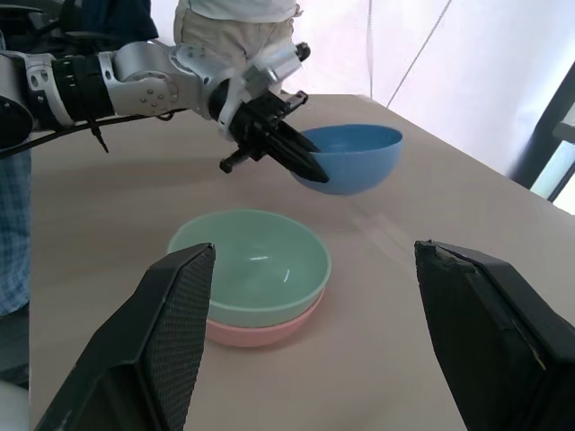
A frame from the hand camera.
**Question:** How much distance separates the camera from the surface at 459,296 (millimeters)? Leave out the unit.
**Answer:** 75

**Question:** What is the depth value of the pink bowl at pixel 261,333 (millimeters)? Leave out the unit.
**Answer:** 270

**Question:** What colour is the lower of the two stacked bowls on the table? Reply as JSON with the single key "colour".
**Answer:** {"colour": "pink"}

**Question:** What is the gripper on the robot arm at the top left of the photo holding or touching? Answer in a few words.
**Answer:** A blue bowl

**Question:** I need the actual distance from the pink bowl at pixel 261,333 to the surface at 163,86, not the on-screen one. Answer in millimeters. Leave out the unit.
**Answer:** 249

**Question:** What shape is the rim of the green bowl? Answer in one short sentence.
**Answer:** The rim of the green bowl is round.

